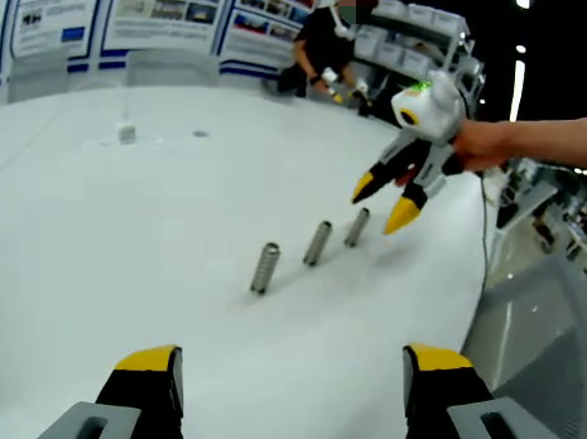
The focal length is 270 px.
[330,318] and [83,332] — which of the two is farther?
[330,318]

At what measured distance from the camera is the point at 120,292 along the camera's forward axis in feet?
0.638

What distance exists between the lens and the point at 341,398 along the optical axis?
0.180 meters

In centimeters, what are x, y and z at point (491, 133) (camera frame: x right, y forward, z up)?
(25.5, 26.2, 11.2)

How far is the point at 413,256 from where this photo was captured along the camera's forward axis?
1.269 ft

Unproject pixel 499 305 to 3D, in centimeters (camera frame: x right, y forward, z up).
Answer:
(32.7, 31.6, -13.5)

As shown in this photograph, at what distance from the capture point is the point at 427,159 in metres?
0.295

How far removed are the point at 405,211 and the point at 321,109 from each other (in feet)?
3.732

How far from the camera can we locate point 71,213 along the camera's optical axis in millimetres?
238

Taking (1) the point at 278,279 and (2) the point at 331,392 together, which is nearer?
(2) the point at 331,392

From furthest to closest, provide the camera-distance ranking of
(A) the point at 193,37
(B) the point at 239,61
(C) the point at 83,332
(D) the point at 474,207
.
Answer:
(B) the point at 239,61 → (A) the point at 193,37 → (D) the point at 474,207 → (C) the point at 83,332

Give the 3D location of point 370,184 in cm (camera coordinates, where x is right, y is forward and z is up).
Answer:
(10.2, 34.4, 4.6)

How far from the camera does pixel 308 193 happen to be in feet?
1.468

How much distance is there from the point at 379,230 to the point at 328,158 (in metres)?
0.281

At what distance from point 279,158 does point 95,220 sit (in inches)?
14.82

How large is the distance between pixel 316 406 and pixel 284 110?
39.29 inches

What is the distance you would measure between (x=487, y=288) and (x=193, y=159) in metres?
0.562

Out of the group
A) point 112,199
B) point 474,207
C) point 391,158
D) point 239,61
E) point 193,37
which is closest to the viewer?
point 112,199

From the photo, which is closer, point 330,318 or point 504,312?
point 330,318

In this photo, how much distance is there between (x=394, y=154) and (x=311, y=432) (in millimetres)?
327

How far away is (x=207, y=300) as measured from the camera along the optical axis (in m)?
0.223

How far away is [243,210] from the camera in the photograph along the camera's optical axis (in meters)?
0.353

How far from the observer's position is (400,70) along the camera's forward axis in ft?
6.808
